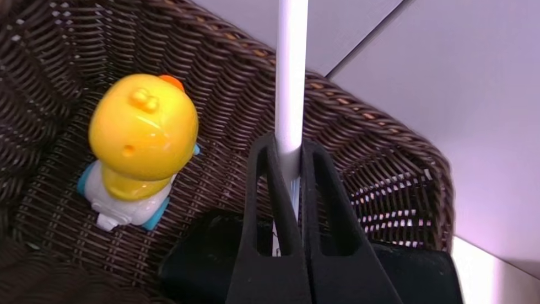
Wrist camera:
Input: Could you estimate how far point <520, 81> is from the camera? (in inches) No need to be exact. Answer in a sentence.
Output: From the lens, point <520, 81> is about 8 inches away.
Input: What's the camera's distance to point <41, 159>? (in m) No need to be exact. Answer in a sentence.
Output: The estimated depth of point <41, 159> from the camera is 0.24 meters.
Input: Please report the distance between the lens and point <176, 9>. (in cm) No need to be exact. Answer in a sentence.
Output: The distance between the lens and point <176, 9> is 20 centimeters.
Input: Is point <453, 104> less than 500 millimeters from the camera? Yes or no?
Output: yes
